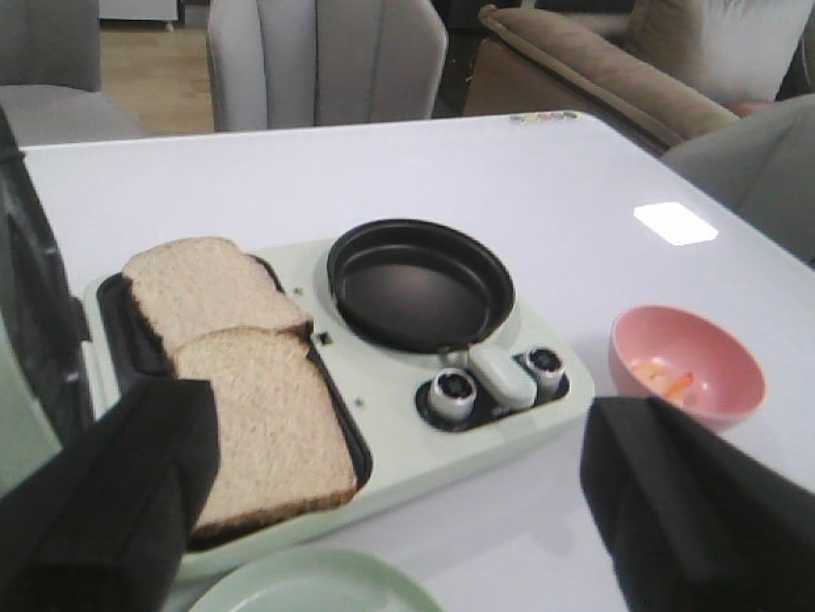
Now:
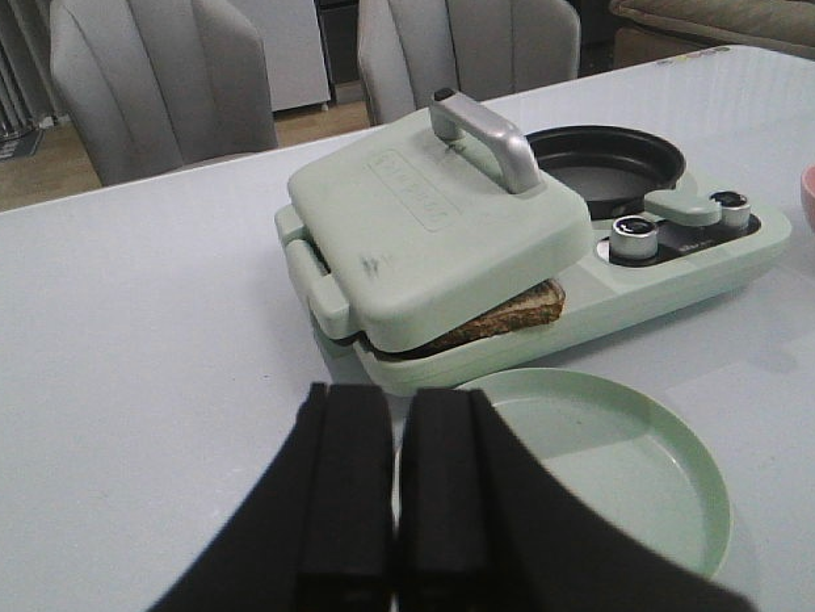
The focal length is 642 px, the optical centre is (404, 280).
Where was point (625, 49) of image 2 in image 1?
[486, 62]
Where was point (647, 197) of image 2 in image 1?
[473, 353]
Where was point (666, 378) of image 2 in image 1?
[455, 551]
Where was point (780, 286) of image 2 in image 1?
[575, 438]
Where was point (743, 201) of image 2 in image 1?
[558, 363]
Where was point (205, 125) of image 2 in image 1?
[9, 43]
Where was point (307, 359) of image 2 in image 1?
hidden
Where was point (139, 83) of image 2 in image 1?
out of view
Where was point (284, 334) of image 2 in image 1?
hidden
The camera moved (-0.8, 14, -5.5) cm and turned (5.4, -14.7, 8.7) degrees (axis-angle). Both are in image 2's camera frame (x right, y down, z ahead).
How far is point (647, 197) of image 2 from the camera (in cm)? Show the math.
Same point in image 1: (473, 353)
Lens distortion: small
Corrected for the turn = (473, 353) rotated by (-5.4, 14.7, -8.7) degrees = (667, 397)
Disparity in y = 397 − 197 = 200 px
Pixels from centre = 397 − 280 = 117 px
Depth = (focal length × move down − pixels from centre × move ahead) ÷ disparity = (642 × 14 − 117 × (-5.5)) ÷ 200 = (8988 − (-643.5)) ÷ 200 = 9631.5 ÷ 200 = 48.2 cm
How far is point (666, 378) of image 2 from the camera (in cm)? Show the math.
Same point in image 1: (455, 551)
Lens distortion: small
Corrected for the turn = (455, 551) rotated by (-5.4, 14.7, -8.7) degrees = (686, 621)
Disparity in y = 621 − 378 = 243 px
Pixels from centre = 621 − 280 = 341 px
Depth = (focal length × move down − pixels from centre × move ahead) ÷ disparity = (642 × 14 − 341 × (-5.5)) ÷ 243 = (8988 − (-1875.5)) ÷ 243 = 10863.5 ÷ 243 = 44.7 cm
